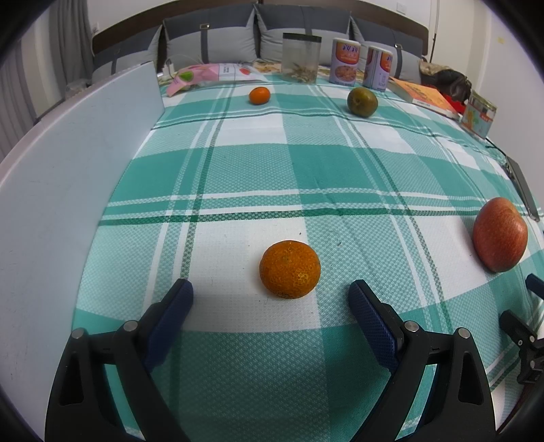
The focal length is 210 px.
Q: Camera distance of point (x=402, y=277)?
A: 11 centimeters
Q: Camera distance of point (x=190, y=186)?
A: 17 centimeters
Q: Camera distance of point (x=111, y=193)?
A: 17 centimeters
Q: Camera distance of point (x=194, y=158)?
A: 19 centimeters
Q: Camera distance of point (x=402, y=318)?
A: 10 centimeters
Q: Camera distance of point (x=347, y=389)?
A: 8 centimeters
